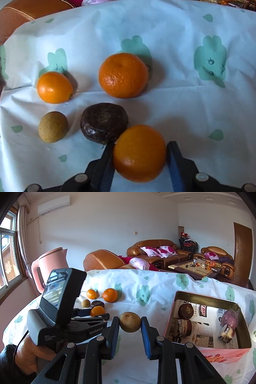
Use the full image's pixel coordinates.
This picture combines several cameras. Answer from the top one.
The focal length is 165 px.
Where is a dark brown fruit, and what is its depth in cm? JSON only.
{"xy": [104, 122], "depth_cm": 12.1}
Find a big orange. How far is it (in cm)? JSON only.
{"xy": [123, 75], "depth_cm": 14.4}
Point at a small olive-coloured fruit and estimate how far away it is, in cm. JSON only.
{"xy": [53, 126], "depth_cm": 12.4}
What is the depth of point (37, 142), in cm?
13.1
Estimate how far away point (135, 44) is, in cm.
17.6
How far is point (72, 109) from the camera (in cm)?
15.9
